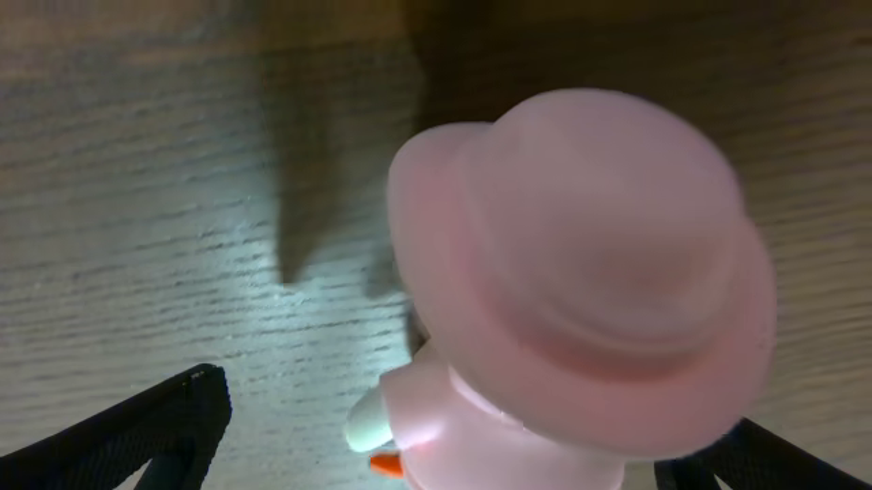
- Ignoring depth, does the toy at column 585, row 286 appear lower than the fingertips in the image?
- No
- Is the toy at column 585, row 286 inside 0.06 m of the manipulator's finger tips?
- Yes
